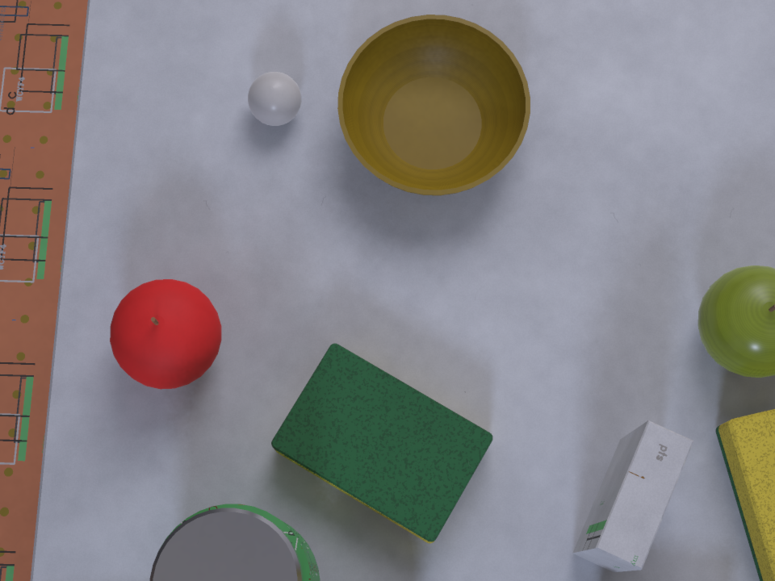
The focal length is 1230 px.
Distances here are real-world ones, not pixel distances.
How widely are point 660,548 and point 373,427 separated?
0.184 metres

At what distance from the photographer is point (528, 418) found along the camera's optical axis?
74.3 cm

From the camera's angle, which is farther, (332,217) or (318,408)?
(332,217)

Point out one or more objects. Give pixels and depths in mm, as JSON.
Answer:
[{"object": "ball", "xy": [274, 98], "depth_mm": 758}, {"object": "sponge", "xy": [382, 442], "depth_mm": 711}]

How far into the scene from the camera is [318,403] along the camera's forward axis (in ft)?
2.350

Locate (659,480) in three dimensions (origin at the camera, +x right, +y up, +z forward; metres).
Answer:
(0.143, -0.100, 0.648)

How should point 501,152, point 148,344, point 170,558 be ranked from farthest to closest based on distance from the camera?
point 501,152 > point 148,344 > point 170,558

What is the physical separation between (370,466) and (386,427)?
0.079ft

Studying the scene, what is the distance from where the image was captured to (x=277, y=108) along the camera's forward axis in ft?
2.494

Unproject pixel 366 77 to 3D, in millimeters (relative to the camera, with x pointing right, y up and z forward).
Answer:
(-13, 134, 775)

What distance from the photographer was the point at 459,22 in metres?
0.765

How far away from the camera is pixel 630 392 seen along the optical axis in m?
0.746

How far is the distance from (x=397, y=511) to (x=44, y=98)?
3.013ft

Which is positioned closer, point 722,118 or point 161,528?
point 161,528

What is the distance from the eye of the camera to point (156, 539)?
72.7cm

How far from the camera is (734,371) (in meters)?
0.720

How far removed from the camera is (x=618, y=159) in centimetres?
78.2

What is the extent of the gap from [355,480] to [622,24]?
1.132 feet
